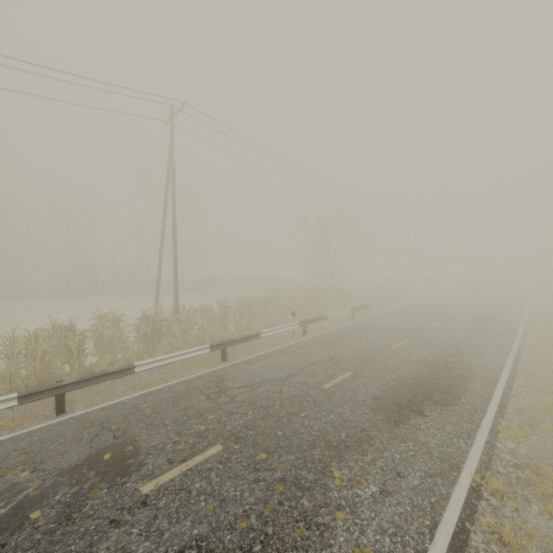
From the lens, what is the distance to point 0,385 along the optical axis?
302 inches

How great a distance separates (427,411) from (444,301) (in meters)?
20.0

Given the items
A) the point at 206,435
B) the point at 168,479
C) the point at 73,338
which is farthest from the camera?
the point at 73,338

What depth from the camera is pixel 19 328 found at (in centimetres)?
1669

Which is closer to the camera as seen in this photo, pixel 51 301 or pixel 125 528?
pixel 125 528

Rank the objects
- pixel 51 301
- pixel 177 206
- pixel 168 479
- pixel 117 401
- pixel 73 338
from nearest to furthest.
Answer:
pixel 168 479 < pixel 117 401 < pixel 73 338 < pixel 51 301 < pixel 177 206

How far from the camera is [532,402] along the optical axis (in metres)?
7.80

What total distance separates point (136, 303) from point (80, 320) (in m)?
6.39

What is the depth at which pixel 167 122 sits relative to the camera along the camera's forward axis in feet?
53.0

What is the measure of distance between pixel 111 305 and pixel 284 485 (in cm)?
2432

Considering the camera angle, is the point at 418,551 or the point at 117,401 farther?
the point at 117,401

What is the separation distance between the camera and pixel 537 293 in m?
31.7

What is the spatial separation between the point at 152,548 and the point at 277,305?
1449 cm

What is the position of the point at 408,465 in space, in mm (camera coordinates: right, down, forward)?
(2483, 3558, 5211)

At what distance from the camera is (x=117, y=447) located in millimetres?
5531

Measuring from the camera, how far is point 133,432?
19.7 feet

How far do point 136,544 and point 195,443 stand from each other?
1.98 metres

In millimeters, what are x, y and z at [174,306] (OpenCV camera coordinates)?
(-5838, 1714, 15898)

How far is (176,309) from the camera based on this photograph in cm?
1591

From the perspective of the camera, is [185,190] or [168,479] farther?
[185,190]

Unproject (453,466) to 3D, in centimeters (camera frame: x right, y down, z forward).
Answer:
(336, 360, 525)

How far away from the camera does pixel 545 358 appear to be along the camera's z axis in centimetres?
1146
